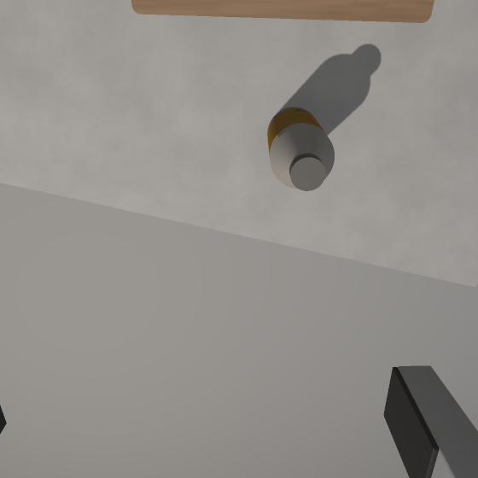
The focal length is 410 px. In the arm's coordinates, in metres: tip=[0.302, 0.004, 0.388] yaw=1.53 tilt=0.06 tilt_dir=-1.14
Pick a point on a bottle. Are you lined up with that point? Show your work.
Bottle: pixel (299, 149)
Going straight down, the gripper lands at: (243, 103)
Gap right in the picture ≈ 0.054 m
Gap up in the picture ≈ -0.019 m
Picture right, in the arm's axes = (cos(yaw), sin(yaw)) = (cos(1.53), sin(1.53)) = (0.041, 0.999)
Picture up, in the arm's axes = (-sin(yaw), cos(yaw)) = (-0.999, 0.041)
Move = gap right × picture right + gap up × picture up = 0.054 × (0.041, 0.999) + (-0.019) × (-0.999, 0.041) = (0.021, 0.053) m
Goal = tip + move = (0.302, 0.004) + (0.021, 0.053) = (0.323, 0.057) m
Distance to move = √(0.021² + 0.053²) = 0.057 m
Lined up (within 0.02 m)? 0.057 ≥ 0.02, so no
